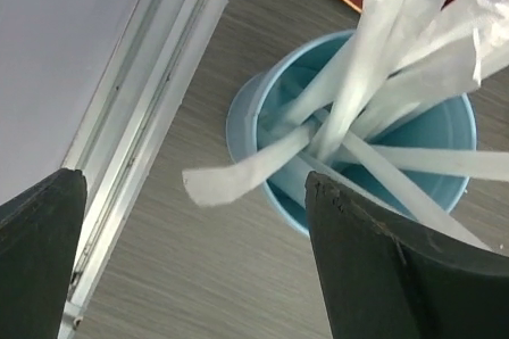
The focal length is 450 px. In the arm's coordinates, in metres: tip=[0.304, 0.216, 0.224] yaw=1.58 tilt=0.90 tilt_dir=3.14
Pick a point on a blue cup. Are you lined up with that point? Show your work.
Blue cup: pixel (447, 126)
Where the gripper would land if lowered vertically: (194, 179)
Error right in the picture ≈ 0.127 m
Error up in the picture ≈ 0.020 m
Picture right, in the arm's axes = (cos(yaw), sin(yaw)) = (cos(1.58), sin(1.58)) = (-0.009, 1.000)
Picture up, in the arm's axes = (-sin(yaw), cos(yaw)) = (-1.000, -0.009)
Move = error right * picture right + error up * picture up = 0.127 * (-0.009, 1.000) + 0.020 * (-1.000, -0.009) = (-0.021, 0.127) m
Target = tip + move = (0.304, 0.216) + (-0.021, 0.127) = (0.283, 0.343) m
Length of the move = sqrt((-0.021)^2 + 0.127^2) = 0.129 m
Lined up (within 0.02 m)? 0.129 >= 0.02, so no
